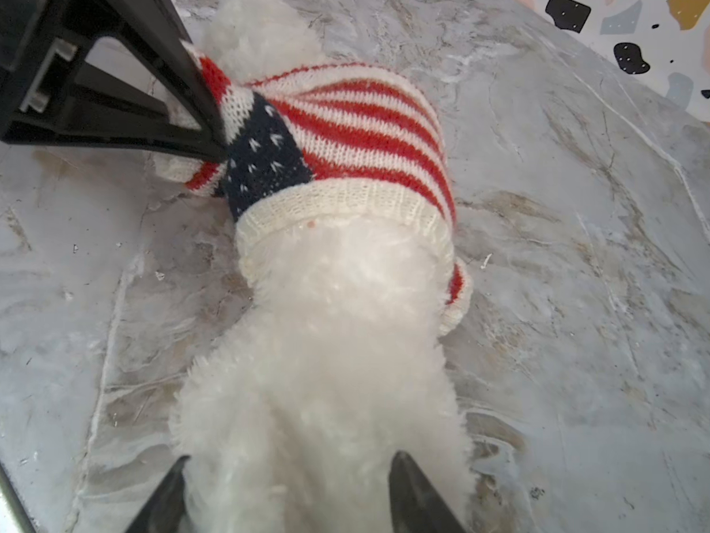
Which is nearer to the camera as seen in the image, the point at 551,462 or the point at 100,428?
the point at 100,428

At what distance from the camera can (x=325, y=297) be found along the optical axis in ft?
0.424

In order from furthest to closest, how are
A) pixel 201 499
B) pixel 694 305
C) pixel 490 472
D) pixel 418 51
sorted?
pixel 418 51
pixel 694 305
pixel 490 472
pixel 201 499

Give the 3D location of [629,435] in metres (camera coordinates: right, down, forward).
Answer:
(0.171, 0.100, 0.285)

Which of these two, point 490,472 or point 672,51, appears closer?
point 490,472

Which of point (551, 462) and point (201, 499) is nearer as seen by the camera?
point (201, 499)

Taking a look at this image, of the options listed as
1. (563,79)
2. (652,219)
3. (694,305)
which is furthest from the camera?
(563,79)

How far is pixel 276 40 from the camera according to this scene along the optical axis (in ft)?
0.654

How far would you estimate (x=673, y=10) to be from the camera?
0.525 meters

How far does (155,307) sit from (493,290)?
23.6 centimetres

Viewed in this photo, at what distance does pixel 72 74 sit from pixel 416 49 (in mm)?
404

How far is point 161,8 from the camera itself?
0.364ft

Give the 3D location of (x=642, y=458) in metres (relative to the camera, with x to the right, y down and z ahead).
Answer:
(0.174, 0.111, 0.279)

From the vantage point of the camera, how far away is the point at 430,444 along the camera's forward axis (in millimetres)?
122

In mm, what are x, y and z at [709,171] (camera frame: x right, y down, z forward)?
(367, -96, 476)

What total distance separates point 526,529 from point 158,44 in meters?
0.276

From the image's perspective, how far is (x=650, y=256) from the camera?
0.379 m

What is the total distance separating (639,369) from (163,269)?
336mm

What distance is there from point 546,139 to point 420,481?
1.341 feet

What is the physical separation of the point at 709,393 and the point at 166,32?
39.9 cm

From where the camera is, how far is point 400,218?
14.8cm

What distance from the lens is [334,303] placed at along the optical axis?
0.423 ft

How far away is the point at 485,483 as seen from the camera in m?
0.238
